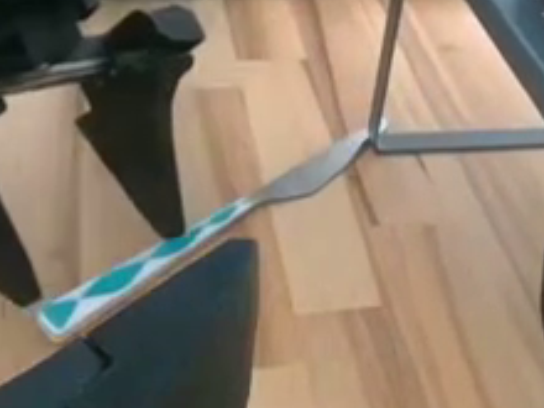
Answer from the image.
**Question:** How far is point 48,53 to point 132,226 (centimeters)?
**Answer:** 11.5 cm.

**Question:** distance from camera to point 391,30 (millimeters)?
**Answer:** 405 mm.

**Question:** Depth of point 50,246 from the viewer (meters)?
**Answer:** 0.387 m.

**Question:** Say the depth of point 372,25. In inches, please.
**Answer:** 21.8 in.

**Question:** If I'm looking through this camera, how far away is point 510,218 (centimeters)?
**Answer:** 42.1 cm.

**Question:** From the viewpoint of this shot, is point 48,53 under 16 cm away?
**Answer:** No.

